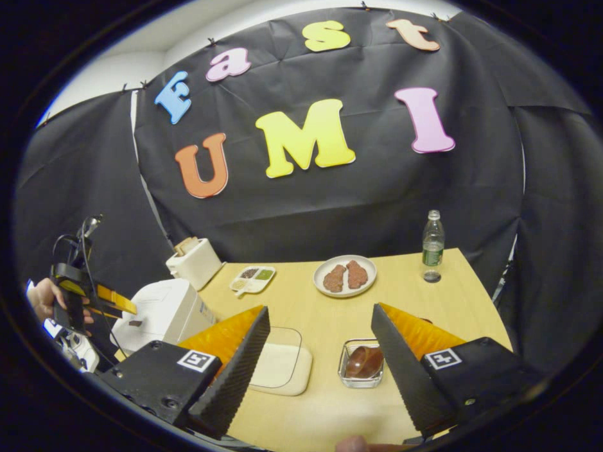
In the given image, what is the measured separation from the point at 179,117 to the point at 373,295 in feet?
3.891

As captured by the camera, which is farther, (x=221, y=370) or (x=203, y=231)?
(x=203, y=231)

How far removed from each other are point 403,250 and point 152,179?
50.03 inches

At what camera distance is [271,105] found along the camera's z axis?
0.723m

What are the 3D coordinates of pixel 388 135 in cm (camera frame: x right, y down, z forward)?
(31.2, -37.8, 63.9)

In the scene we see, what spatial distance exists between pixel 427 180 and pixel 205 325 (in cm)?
89.2

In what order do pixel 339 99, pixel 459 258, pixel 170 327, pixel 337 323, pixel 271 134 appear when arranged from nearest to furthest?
pixel 170 327 → pixel 337 323 → pixel 459 258 → pixel 339 99 → pixel 271 134

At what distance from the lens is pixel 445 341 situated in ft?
0.237

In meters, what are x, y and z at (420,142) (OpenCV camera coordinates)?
(0.426, -0.350, 0.605)

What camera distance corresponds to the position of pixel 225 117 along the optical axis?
0.757 m

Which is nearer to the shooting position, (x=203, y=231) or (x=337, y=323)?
(x=337, y=323)

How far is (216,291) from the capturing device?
2.370ft

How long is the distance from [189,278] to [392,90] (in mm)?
1152

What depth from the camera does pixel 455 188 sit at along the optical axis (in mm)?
614

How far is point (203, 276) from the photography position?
0.781 m

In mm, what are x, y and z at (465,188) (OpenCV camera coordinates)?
(630, -171, 598)

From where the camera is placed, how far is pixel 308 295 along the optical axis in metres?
0.591

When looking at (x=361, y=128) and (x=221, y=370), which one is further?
(x=361, y=128)

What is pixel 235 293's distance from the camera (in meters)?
0.662

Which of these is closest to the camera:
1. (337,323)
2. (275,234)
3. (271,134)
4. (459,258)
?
(337,323)

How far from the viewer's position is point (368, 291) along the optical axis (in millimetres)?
539

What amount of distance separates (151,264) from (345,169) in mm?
1101

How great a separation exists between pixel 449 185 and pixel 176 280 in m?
0.993
